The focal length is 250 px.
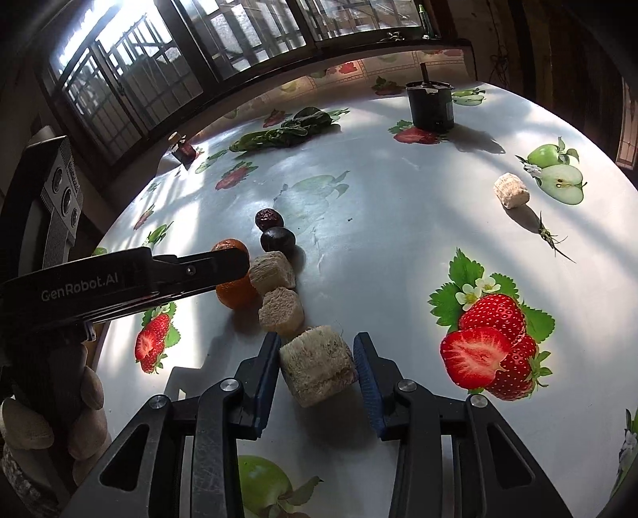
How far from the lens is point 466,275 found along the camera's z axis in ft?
0.413

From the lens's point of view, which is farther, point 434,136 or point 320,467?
point 434,136

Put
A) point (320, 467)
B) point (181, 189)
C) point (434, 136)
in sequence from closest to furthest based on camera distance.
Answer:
point (320, 467) → point (434, 136) → point (181, 189)

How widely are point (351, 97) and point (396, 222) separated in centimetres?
42.4

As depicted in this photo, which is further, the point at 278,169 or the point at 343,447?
the point at 278,169

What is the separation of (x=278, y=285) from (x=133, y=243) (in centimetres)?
38.4

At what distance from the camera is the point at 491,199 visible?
15.0 centimetres

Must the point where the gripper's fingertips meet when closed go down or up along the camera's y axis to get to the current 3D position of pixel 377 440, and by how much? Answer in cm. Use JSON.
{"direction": "down", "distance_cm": 4.1}

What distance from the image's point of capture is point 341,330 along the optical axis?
135mm

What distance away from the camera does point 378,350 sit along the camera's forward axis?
0.396 feet

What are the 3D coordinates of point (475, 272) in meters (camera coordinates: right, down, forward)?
(0.096, -0.002, 0.124)

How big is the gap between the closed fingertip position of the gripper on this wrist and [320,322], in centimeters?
1.7

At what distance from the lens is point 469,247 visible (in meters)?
0.135

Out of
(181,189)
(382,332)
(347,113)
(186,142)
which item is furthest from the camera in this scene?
(186,142)

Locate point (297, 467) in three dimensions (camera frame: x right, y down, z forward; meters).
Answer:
(-0.009, 0.097, 0.096)

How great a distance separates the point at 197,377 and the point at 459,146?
0.325 metres

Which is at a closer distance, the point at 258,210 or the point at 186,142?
the point at 258,210

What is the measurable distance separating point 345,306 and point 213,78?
1.523m

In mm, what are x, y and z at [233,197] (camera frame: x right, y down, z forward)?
(-104, -99, 287)

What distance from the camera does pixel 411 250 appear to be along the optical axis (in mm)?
151

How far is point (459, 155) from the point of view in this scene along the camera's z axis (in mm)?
194

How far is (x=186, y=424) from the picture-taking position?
6.0 centimetres

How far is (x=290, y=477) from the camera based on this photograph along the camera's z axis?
93mm

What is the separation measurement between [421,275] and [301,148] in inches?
10.33

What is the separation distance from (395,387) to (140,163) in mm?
1938

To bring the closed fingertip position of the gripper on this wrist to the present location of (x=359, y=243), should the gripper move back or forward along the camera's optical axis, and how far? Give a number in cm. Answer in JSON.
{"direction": "forward", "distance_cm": 4.0}

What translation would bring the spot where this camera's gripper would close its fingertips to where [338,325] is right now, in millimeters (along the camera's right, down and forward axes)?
(12, -8, 9)
